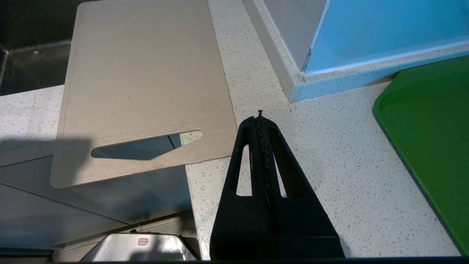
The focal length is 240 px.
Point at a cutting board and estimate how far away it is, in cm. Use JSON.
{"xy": [145, 91], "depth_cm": 36.7}
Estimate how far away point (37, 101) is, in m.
0.359
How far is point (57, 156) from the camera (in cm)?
31.7
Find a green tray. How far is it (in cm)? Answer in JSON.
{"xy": [420, 107], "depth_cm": 35.4}
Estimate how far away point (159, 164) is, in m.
0.312
